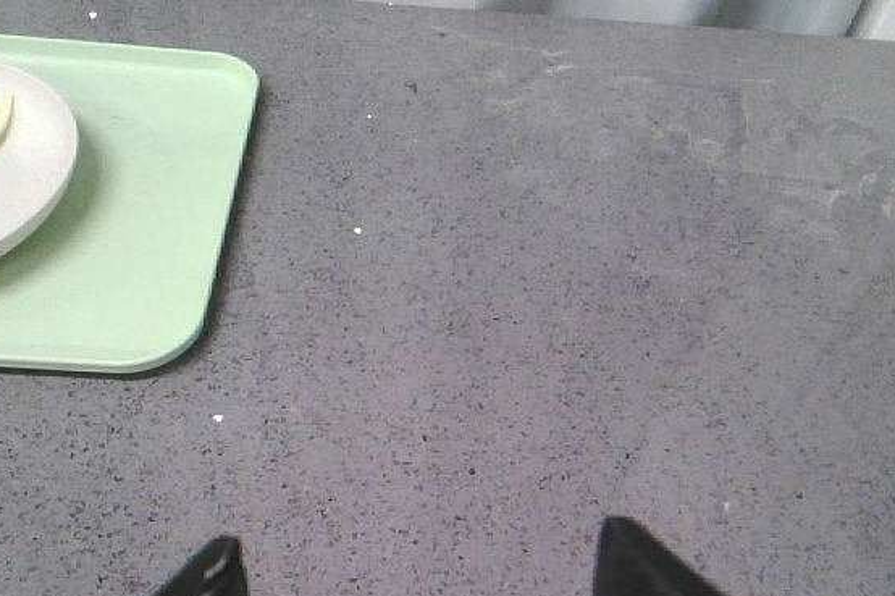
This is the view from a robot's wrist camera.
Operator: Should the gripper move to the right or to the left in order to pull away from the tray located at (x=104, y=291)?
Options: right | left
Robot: right
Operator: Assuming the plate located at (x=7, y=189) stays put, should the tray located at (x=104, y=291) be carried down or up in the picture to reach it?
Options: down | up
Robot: up
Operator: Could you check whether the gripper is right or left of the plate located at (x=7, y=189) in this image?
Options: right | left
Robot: right
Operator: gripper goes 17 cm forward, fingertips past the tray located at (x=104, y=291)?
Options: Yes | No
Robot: No
